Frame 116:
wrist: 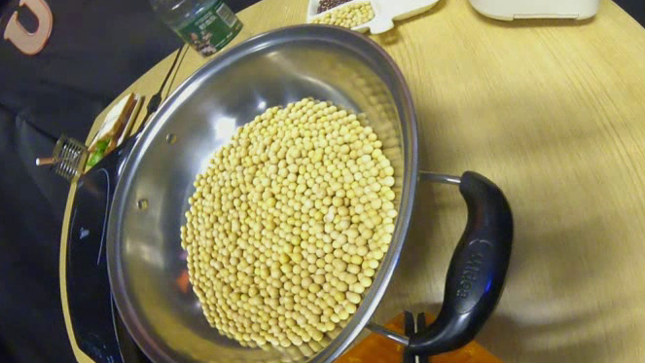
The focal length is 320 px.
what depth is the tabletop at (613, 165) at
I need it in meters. Around 0.123 m
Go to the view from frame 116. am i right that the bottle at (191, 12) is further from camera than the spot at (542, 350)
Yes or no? Yes
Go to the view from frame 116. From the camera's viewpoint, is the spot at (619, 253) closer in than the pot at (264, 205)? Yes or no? Yes
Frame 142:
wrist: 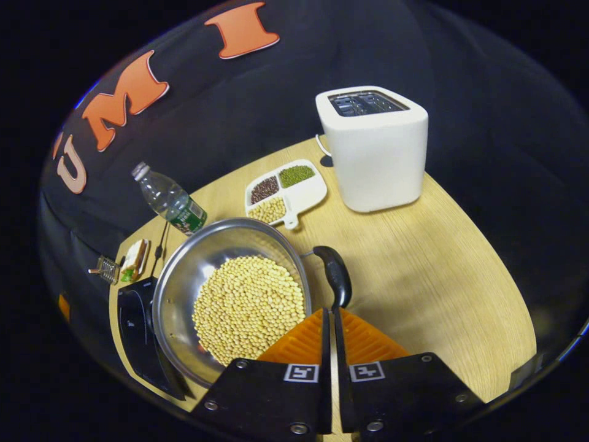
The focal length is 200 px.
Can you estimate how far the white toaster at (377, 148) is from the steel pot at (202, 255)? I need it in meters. Around 0.309 m
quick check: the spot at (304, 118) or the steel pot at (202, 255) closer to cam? The steel pot at (202, 255)
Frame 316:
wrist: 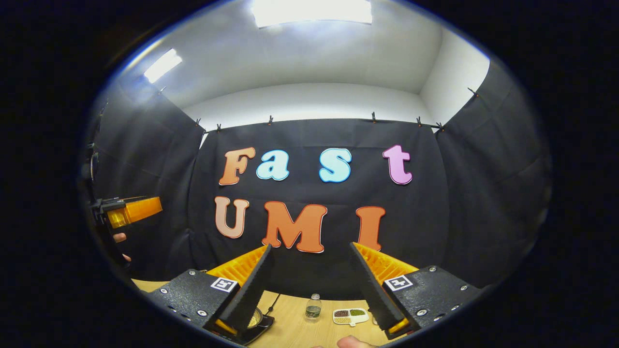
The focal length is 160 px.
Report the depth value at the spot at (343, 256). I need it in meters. Around 0.736 m
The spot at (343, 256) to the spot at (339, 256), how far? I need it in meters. Around 0.021 m
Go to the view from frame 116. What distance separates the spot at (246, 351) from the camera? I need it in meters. Around 0.170 m
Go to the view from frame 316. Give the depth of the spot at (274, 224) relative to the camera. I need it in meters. Around 0.814 m
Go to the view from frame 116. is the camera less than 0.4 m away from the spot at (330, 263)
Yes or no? Yes
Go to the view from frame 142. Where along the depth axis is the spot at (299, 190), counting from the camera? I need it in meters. Around 0.353 m
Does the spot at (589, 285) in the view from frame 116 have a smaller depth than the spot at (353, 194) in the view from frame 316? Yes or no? Yes
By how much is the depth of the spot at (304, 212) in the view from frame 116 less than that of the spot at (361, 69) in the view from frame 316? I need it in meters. 1.656 m
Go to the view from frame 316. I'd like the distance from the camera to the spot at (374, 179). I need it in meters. Around 0.855 m
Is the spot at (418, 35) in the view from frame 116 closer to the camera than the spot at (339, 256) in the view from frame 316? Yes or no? Yes
